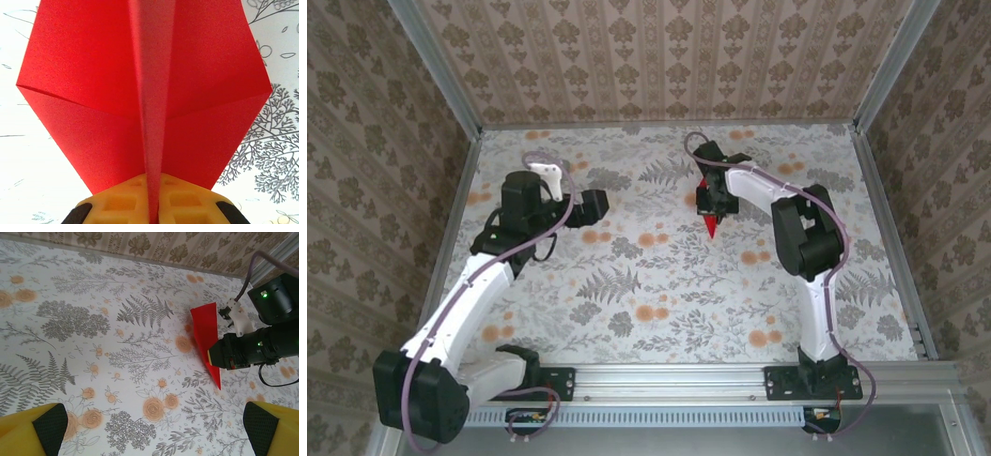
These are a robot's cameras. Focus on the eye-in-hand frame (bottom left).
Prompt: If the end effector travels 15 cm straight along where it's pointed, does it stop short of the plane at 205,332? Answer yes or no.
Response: Yes.

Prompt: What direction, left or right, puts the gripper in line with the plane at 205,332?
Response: Right, judging by the image.

